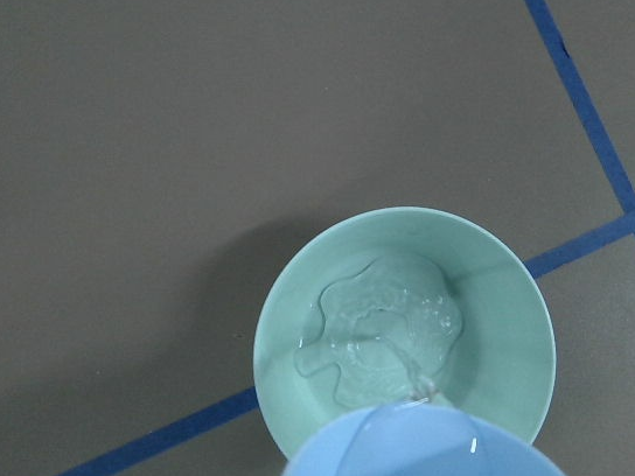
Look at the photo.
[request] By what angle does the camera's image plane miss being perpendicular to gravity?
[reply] approx. 7 deg
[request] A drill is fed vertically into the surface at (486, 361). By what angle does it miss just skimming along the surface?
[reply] approx. 40 deg
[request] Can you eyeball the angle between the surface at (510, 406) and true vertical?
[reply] approx. 25 deg
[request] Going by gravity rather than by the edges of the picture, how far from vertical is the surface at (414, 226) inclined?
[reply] approx. 20 deg
